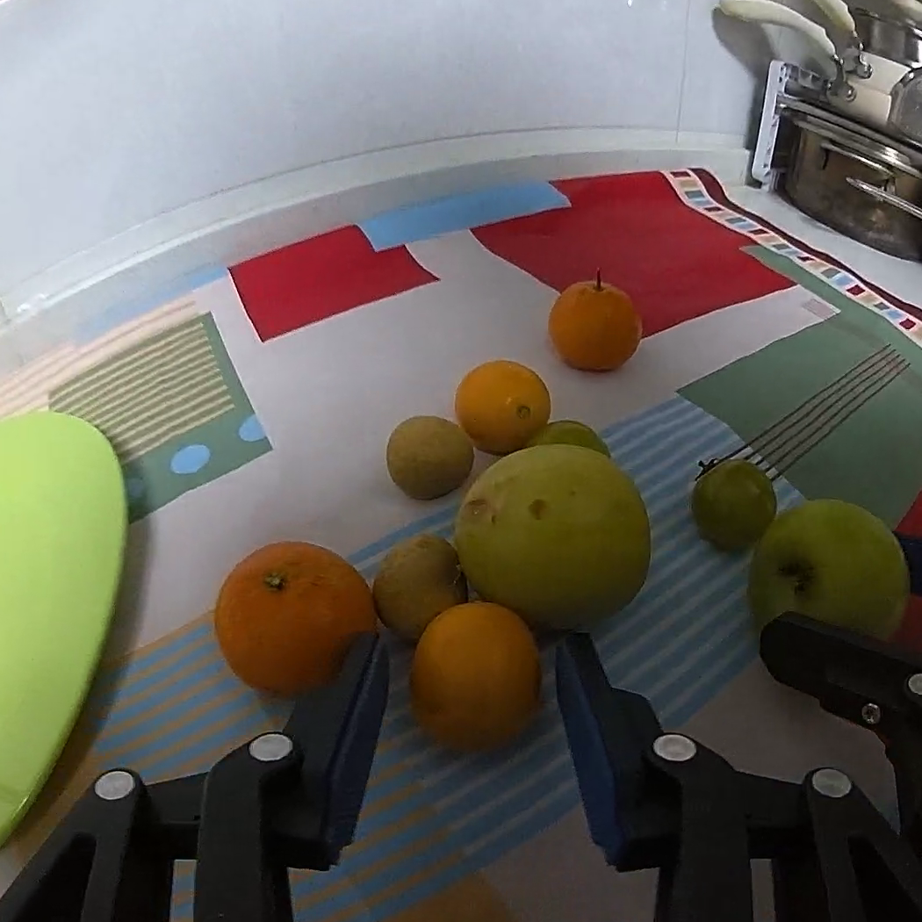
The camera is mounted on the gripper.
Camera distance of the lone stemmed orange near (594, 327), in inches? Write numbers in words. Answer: Eight inches
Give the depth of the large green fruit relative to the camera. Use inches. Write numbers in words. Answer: Five inches
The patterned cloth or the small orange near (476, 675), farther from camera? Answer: The patterned cloth
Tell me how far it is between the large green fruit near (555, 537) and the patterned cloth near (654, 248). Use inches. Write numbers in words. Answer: Eleven inches
